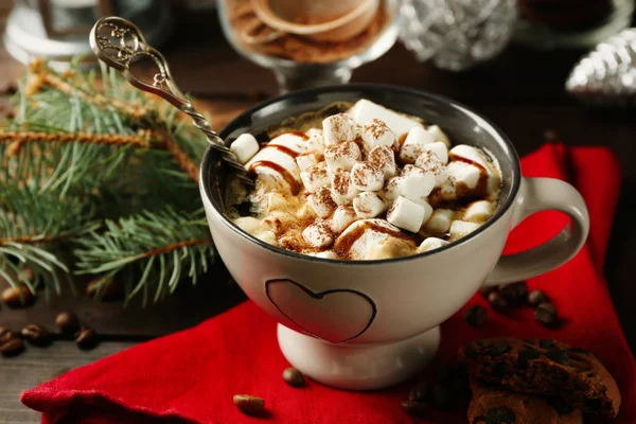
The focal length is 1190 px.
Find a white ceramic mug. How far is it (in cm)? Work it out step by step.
Location: (385, 292)
Edge pixels: (245, 292), (582, 199)
Span in the image = √((582 - 245)² + (292 - 199)²) = 350 px
Physical span ≈ 12.1 cm
Distance = focal length · physical span / span in the image = 1190 · 12.1 / 350 = 41.1 cm
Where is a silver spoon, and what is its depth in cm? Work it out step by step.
Location: (163, 86)
Edge pixels: (98, 20), (252, 183)
Span in the image = √((252 - 98)² + (183 - 20)²) = 224 px
Physical span ≈ 8.2 cm
Distance = focal length · physical span / span in the image = 1190 · 8.2 / 224 = 43.6 cm
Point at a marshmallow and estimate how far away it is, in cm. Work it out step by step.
Location: (384, 116)
Edge pixels: (352, 107), (421, 127)
Span in the image = √((421 - 352)² + (127 - 107)²) = 72 px
Physical span ≈ 2.7 cm
Distance = focal length · physical span / span in the image = 1190 · 2.7 / 72 = 44.6 cm
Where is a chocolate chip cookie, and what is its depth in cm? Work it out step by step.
Location: (544, 372)
Edge pixels: (461, 349), (618, 391)
Span in the image = √((618 - 461)² + (391 - 349)²) = 163 px
Physical span ≈ 5.8 cm
Distance = focal length · physical span / span in the image = 1190 · 5.8 / 163 = 42.3 cm
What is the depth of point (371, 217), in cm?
41.0
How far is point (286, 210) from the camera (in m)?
0.425
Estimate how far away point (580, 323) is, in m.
0.463
